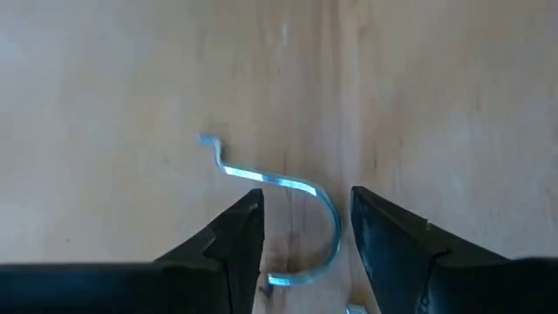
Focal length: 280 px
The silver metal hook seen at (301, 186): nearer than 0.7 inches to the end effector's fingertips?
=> Yes.
